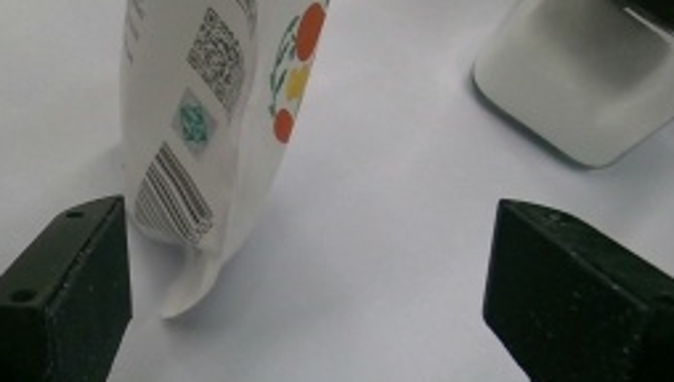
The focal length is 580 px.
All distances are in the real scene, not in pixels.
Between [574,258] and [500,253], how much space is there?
0.067 feet

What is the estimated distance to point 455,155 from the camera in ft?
0.771

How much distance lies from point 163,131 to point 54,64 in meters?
0.099

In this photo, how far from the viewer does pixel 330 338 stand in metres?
0.169

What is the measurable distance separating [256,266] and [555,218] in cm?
9.7

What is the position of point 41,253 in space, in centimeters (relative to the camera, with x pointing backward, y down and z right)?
(-7.7, 0.9, -4.3)

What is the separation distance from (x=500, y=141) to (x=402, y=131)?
4.4 cm

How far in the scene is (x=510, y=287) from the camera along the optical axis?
10.3 centimetres

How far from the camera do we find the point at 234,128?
0.099 meters

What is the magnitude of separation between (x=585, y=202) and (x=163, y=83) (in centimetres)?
18.9

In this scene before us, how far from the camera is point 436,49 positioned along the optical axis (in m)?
0.270

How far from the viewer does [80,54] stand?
0.648 ft

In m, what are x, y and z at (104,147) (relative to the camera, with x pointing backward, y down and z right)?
(-0.179, -0.014, -0.075)

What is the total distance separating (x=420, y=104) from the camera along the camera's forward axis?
0.804ft

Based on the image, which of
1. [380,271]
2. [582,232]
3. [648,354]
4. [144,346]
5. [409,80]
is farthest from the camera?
[409,80]

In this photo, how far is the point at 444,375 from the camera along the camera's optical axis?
176 mm

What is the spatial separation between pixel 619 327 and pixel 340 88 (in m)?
0.170

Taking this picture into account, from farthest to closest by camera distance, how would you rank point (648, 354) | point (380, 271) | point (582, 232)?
point (380, 271), point (582, 232), point (648, 354)

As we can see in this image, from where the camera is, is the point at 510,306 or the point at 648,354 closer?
the point at 648,354

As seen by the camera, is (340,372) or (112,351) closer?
(112,351)

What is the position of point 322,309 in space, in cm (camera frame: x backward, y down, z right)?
(-17.4, 3.6, -0.5)

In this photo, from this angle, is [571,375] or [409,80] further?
[409,80]

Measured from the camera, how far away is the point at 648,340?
2.97 inches
